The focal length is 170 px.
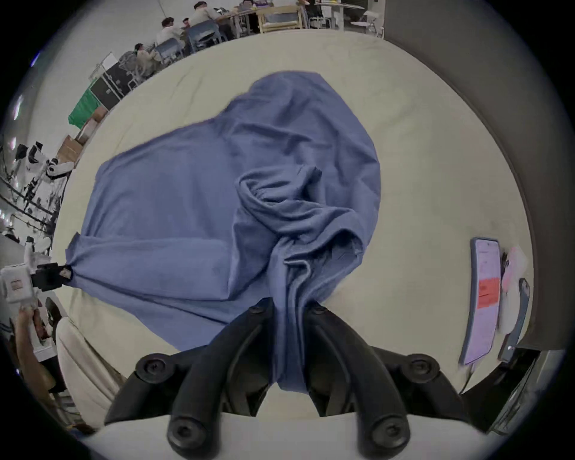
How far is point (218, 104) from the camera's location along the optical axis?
0.246 meters

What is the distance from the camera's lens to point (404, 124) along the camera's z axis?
0.207m

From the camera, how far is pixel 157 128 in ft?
0.843

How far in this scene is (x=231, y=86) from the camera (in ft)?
0.873

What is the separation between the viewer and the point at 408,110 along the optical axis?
8.23 inches

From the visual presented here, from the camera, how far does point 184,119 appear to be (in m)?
0.247

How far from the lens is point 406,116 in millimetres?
208

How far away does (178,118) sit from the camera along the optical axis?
0.253 m
